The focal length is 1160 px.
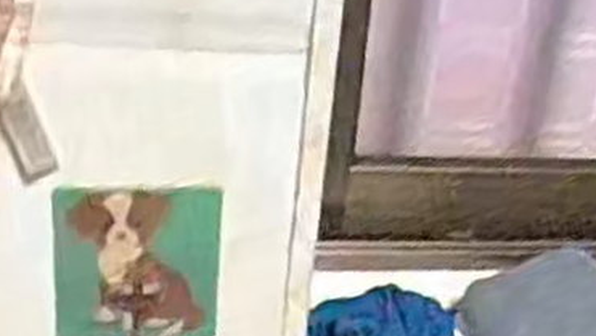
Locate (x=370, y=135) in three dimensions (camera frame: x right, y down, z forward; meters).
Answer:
(0.052, -0.023, 0.835)

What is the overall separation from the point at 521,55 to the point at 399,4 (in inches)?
3.55

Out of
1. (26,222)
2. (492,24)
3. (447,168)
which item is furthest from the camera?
(447,168)

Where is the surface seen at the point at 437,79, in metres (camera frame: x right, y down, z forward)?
(0.095, -0.060, 0.790)

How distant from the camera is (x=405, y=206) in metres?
0.848

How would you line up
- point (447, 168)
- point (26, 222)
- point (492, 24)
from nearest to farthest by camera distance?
point (26, 222) → point (492, 24) → point (447, 168)

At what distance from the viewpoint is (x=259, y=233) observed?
0.548 m

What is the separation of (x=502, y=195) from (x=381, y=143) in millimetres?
99

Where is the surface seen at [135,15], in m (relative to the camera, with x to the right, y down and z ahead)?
(-0.068, -0.064, 0.495)

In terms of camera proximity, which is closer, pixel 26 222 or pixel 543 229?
pixel 26 222

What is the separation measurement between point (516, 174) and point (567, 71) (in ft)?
0.280

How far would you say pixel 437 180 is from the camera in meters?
0.845

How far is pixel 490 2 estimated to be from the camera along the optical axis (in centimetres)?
75.5

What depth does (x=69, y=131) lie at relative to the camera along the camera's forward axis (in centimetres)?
50.8

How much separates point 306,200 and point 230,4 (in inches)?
4.02

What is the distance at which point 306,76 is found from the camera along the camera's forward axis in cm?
51.1

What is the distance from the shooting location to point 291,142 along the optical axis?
526 millimetres

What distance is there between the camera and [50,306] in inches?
21.76

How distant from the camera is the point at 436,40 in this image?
776 millimetres

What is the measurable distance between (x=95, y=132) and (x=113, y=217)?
0.144ft

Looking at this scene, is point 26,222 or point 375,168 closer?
point 26,222

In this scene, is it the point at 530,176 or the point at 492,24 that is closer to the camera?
the point at 492,24

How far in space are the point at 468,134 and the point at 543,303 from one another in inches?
5.66
